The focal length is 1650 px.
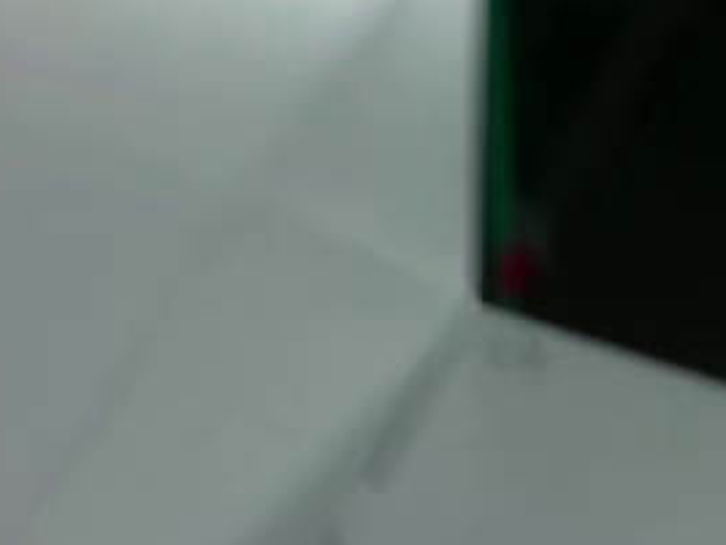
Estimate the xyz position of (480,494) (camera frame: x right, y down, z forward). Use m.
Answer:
(0.067, 0.126, 0.930)

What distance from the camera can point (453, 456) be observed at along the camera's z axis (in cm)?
94.8

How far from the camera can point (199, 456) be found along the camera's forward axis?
0.79 metres

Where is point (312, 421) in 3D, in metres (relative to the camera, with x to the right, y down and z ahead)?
(-0.027, 0.081, 0.886)

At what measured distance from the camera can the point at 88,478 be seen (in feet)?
2.33

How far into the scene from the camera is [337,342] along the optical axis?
89.2cm

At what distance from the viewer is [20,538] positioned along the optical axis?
671 mm

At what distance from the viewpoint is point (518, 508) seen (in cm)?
92.6

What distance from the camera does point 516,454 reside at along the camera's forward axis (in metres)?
0.95

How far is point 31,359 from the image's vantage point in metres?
0.66

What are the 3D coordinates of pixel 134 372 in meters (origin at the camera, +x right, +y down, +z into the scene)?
(-0.101, 0.044, 0.725)

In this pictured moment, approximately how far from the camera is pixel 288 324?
2.770 feet
